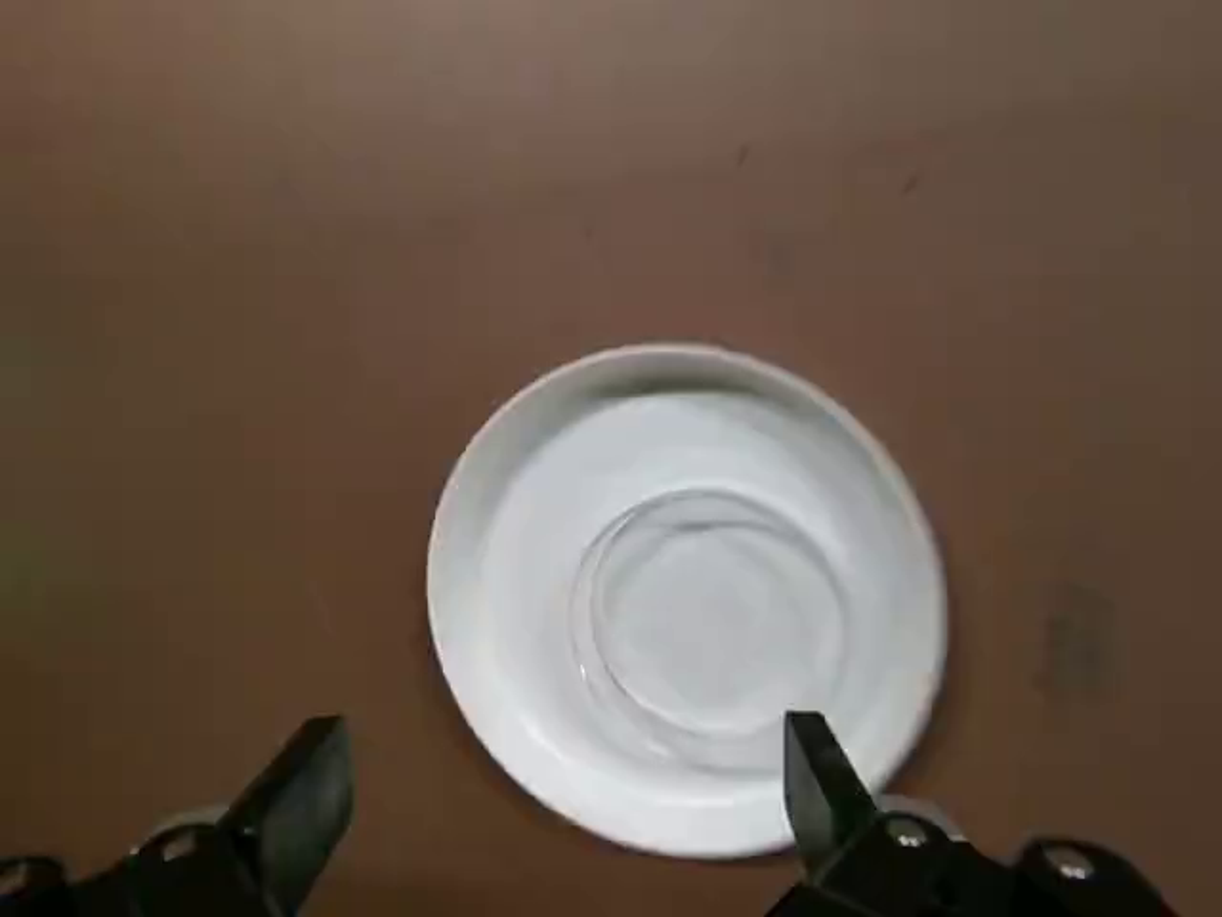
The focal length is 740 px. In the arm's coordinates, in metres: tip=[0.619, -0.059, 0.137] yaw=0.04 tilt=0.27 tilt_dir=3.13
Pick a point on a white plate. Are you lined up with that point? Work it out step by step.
White plate: at (680, 554)
Spot straight below the gripper: (684, 570)
Error right in the picture ≈ -0.001 m
Error up in the picture ≈ 0.006 m
Picture right, in the arm's axes = (cos(yaw), sin(yaw)) = (cos(0.04), sin(0.04)) = (0.999, 0.040)
Picture up, in the arm's axes = (-sin(yaw), cos(yaw)) = (-0.040, 0.999)
Move = error right × picture right + error up × picture up = -0.001 × (0.999, 0.040) + 0.006 × (-0.040, 0.999) = (-0.001, 0.006) m
Target = tip + move = (0.619, -0.059) + (-0.001, 0.006) = (0.618, -0.053) m
Length of the move = √((-0.001)² + 0.006²) = 0.006 m
Lined up (within 0.02 m)? 0.006 < 0.02, so yes
